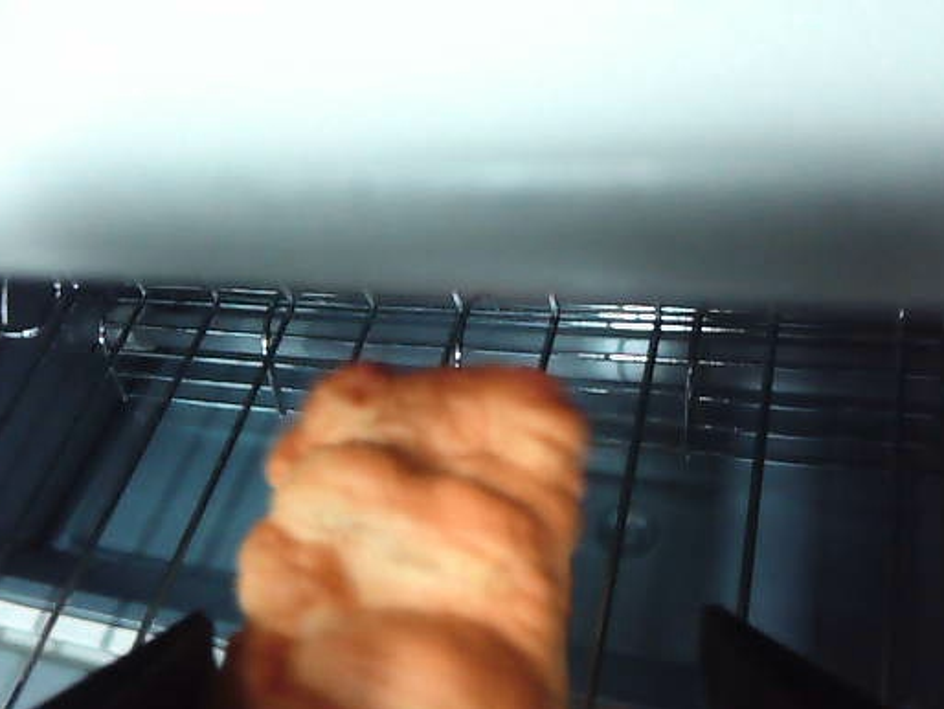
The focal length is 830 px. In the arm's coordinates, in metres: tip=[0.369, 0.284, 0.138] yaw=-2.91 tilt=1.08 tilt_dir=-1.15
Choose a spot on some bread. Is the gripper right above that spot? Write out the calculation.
Bread: pixel (414, 623)
Where the gripper would land: (462, 637)
Gap right in the image ≈ -0.003 m
Gap up in the image ≈ -0.002 m
Image right, in the arm's axes = (cos(yaw), sin(yaw)) = (cos(-2.91), sin(-2.91)) = (-0.973, -0.230)
Image up, in the arm's axes = (-sin(yaw), cos(yaw)) = (0.230, -0.973)
Move = gap right × image right + gap up × image up = -0.003 × (-0.973, -0.230) + (-0.002) × (0.230, -0.973) = (0.002, 0.003) m
New position = tip + move = (0.369, 0.284) + (0.002, 0.003) = (0.371, 0.287) m
Length of the move = √(0.002² + 0.003²) = 0.004 m
Lined up (within 0.02 m)? 0.004 < 0.02, so yes
